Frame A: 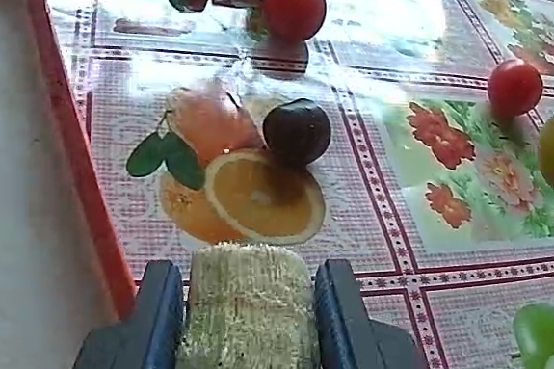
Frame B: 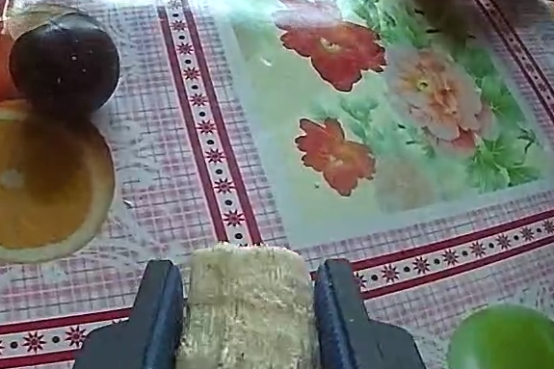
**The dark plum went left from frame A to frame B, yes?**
yes

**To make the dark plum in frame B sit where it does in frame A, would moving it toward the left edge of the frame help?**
no

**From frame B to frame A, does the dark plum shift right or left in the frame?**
right

